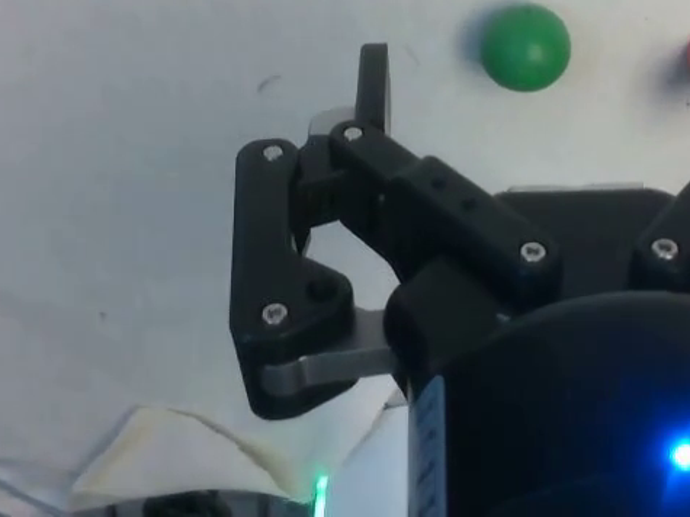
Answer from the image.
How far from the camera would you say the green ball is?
41.4 centimeters.

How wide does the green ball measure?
4.2 centimeters.

